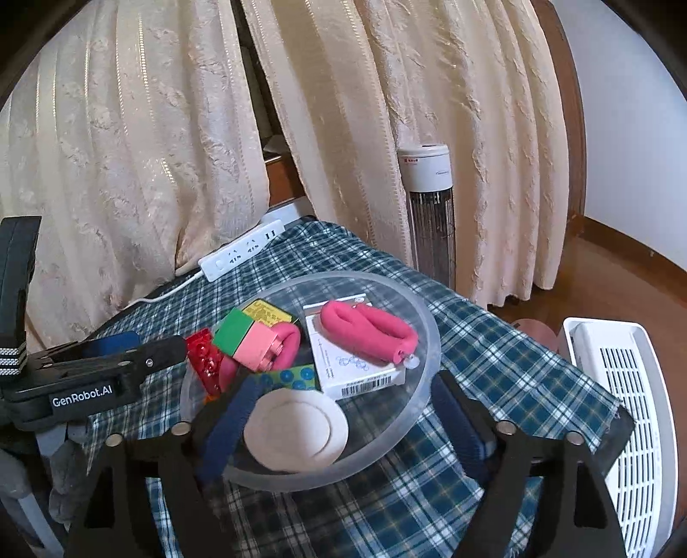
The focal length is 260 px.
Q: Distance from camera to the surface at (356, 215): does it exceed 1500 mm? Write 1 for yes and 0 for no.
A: 0
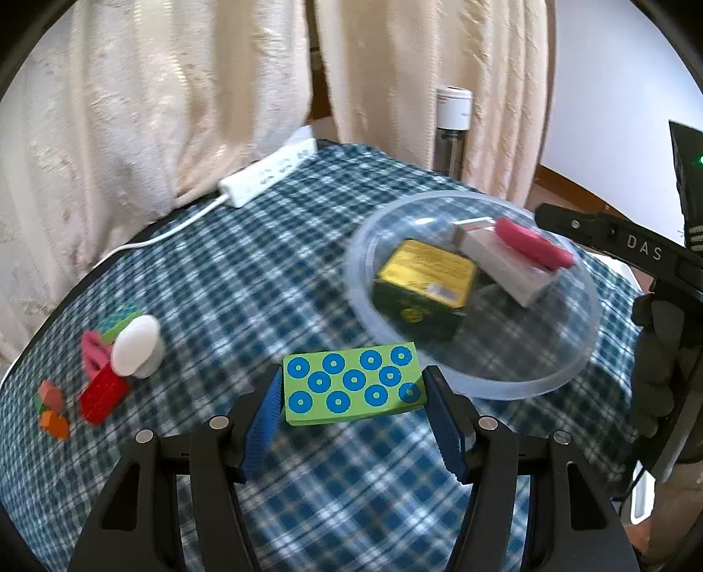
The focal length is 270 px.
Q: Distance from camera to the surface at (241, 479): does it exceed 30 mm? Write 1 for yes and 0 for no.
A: 1
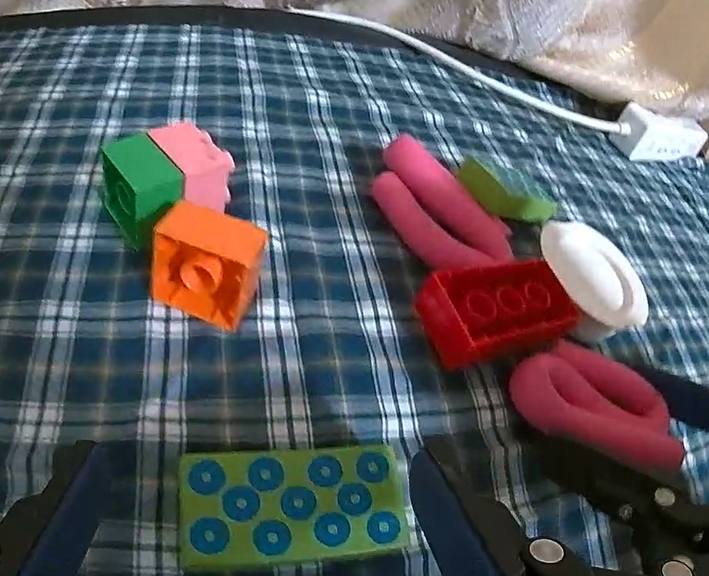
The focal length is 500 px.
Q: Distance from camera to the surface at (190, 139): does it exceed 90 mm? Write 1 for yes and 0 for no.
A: 1
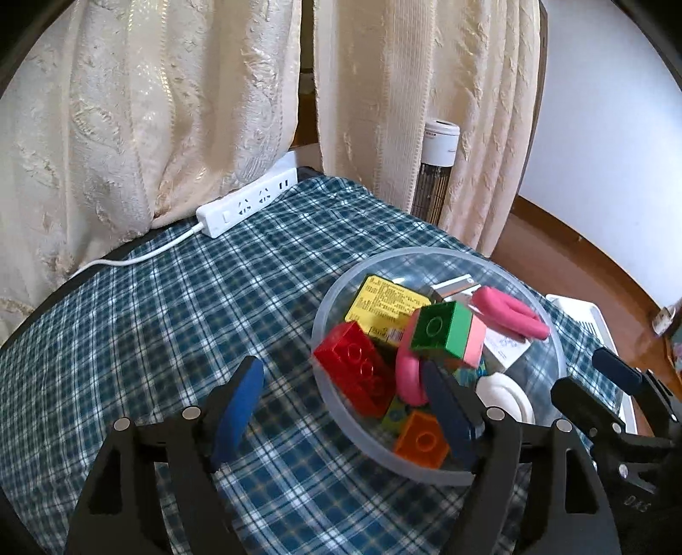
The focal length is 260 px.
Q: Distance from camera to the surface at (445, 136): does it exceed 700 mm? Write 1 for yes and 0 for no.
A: 0
